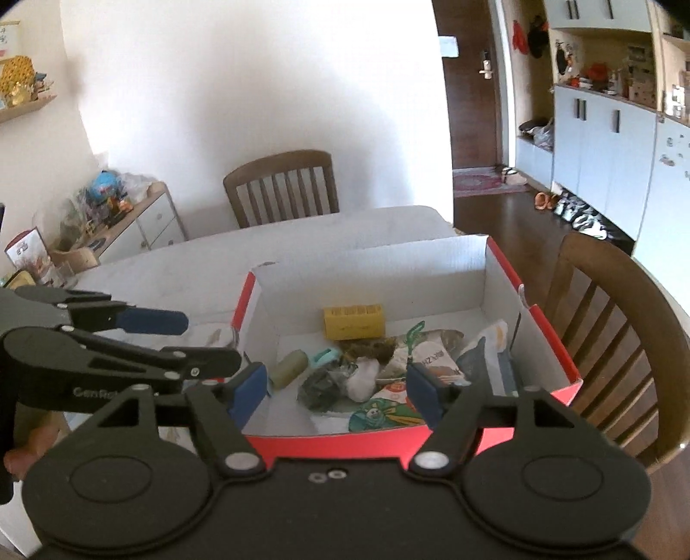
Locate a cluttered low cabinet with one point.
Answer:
(129,219)

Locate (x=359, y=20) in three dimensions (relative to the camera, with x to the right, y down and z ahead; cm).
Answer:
(7.9, -104.6, 89.3)

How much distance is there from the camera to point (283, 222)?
0.707 meters

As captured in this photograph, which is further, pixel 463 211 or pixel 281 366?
pixel 463 211

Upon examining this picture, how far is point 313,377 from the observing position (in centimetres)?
33.1

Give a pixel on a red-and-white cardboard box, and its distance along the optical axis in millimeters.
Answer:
[370,275], 366 millimeters

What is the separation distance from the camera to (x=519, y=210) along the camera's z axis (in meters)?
2.133

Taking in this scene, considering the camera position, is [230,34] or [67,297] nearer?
[67,297]

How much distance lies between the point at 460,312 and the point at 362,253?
0.505 ft

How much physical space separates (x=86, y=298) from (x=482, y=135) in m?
3.248

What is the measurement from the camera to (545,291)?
56.38 inches

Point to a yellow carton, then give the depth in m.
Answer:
(353,327), 0.367 m

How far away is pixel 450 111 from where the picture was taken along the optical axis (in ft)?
7.979

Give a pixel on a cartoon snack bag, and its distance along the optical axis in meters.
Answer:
(383,411), 0.244 meters

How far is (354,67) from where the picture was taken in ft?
3.350

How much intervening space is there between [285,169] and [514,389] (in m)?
1.190

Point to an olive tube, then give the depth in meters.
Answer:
(287, 368), 0.353 meters

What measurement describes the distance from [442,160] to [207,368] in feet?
4.528

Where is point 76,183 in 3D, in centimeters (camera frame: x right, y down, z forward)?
(-118.5, -50.1, 102.2)

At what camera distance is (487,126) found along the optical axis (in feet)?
8.270

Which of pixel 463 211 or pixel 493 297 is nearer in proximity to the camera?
pixel 493 297

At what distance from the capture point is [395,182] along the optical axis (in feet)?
4.396
